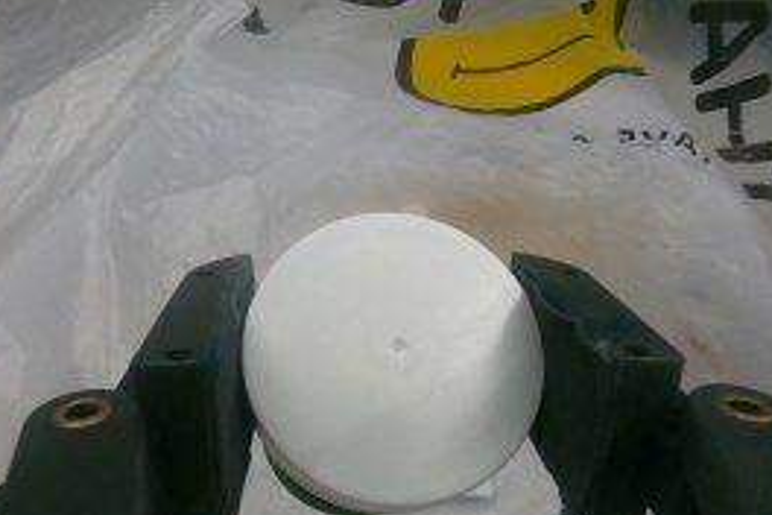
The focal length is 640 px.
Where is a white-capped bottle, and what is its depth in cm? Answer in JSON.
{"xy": [393, 364], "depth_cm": 9.5}
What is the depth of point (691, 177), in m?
0.327
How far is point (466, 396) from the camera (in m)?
0.094
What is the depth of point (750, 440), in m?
0.067
